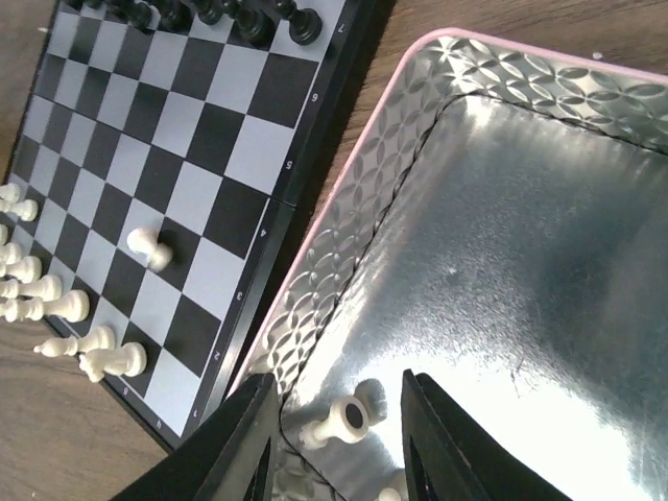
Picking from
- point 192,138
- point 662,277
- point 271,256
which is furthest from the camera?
point 192,138

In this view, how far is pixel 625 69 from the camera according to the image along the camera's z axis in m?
0.099

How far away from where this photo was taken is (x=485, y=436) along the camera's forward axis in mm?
64

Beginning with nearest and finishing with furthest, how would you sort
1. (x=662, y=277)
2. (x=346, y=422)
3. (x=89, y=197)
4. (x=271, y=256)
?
(x=662, y=277)
(x=346, y=422)
(x=271, y=256)
(x=89, y=197)

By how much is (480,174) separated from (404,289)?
0.053 metres

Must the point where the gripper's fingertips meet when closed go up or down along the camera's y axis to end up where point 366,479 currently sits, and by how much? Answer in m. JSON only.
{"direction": "down", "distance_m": 0.060}

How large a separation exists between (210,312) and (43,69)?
25.7cm

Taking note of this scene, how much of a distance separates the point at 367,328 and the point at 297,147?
8.5 cm

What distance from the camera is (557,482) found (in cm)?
13.3

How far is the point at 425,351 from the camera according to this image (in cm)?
15.8

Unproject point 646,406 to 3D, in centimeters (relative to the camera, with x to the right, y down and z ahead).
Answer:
(9.7, 4.8, 12.4)

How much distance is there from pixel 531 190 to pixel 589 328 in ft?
0.165

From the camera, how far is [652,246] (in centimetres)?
12.6

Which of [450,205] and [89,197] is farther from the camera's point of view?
[89,197]

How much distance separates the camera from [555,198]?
14.1cm

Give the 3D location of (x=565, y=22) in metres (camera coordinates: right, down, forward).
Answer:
(0.085, -0.083, 0.147)

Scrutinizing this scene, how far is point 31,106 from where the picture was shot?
0.311 metres

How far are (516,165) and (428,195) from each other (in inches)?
1.33

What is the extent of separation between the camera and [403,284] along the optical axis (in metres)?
0.166

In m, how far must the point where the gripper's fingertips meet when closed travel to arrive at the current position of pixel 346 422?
0.068

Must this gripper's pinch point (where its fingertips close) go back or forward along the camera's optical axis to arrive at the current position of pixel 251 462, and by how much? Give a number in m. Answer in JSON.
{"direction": "back", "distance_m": 0.020}

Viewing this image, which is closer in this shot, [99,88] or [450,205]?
[450,205]

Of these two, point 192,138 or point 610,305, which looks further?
point 192,138

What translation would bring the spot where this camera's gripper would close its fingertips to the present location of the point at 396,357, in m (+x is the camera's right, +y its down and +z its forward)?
(0.024, 0.009, 0.069)

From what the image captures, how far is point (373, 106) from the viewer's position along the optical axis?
184 mm

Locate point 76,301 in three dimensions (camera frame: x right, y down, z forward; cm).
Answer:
(-15.4, 3.1, 24.3)

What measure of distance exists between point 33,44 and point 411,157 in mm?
380
